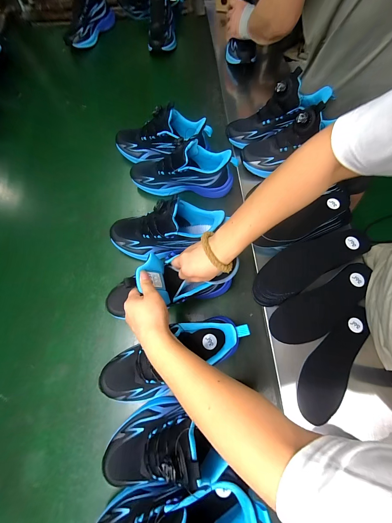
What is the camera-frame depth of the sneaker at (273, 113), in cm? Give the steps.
Edges: (227, 137), (332, 89)
Real span across the line of sight ≈ 27.9 cm
Span in pixels = √((332 - 227)² + (137 - 89)²) = 115 px
Focal length ≈ 220 px
Depth = focal length × real span / span in pixels = 220 × 27.9 / 115 = 53.4 cm
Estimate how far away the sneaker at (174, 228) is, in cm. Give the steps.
Edges: (126, 255), (220, 210)
Real span across the line of sight ≈ 21.7 cm
Span in pixels = √((220 - 126)² + (255 - 210)²) = 104 px
Depth = focal length × real span / span in pixels = 220 × 21.7 / 104 = 45.9 cm
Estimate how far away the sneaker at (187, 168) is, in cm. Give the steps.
Edges: (130, 172), (232, 175)
Real span across the line of sight ≈ 24.7 cm
Span in pixels = √((232 - 130)² + (175 - 172)²) = 102 px
Depth = focal length × real span / span in pixels = 220 × 24.7 / 102 = 53.3 cm
